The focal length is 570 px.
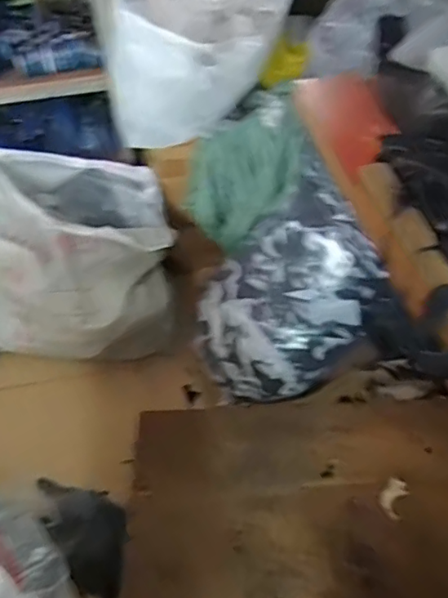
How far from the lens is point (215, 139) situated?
1.58m

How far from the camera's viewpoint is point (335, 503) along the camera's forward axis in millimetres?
1437

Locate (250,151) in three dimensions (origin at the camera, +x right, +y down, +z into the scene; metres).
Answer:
(0.074, -0.420, 1.606)

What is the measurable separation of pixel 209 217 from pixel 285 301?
14.99 inches

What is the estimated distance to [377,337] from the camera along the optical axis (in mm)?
1581

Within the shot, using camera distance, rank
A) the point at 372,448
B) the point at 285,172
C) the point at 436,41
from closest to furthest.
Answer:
the point at 436,41 → the point at 372,448 → the point at 285,172

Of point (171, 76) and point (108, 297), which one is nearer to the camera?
point (171, 76)

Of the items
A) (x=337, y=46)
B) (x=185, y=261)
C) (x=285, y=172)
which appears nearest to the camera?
(x=337, y=46)

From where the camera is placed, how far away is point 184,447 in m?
1.40

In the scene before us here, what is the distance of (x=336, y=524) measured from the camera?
1.42m

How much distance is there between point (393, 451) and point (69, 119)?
53.59 inches

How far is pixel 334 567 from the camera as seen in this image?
1278mm

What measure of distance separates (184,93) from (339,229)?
19.98 inches

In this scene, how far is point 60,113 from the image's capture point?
5.884 ft

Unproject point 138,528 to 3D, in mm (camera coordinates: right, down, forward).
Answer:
(-200, 533, 1324)

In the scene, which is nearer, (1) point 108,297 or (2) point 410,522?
(2) point 410,522

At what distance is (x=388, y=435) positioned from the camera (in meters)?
1.48

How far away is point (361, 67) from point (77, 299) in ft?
3.42

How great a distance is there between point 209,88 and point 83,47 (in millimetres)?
443

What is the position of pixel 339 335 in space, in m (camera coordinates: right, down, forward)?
(0.297, 0.093, 1.475)

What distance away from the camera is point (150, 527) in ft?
4.35

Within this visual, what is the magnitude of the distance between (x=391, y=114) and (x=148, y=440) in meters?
0.93

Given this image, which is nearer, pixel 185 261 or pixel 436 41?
pixel 436 41
